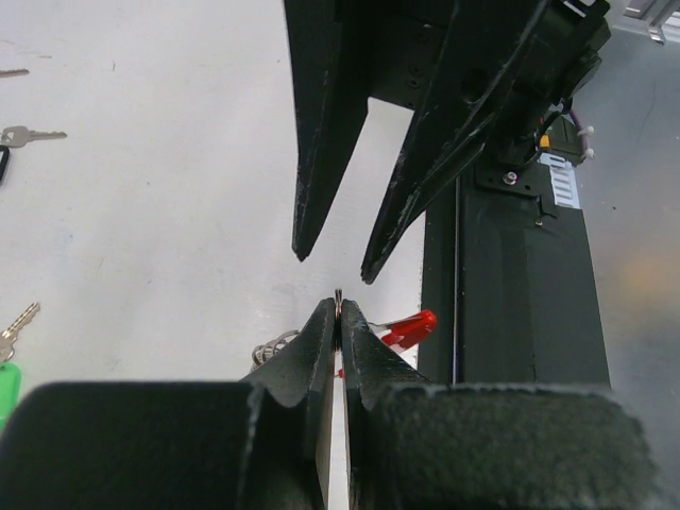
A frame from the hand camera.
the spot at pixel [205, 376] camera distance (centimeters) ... 31
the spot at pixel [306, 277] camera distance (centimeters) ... 36
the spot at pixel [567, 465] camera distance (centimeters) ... 3
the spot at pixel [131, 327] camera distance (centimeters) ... 32
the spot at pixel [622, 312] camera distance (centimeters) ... 38
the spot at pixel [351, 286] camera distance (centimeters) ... 36
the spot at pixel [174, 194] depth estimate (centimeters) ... 38
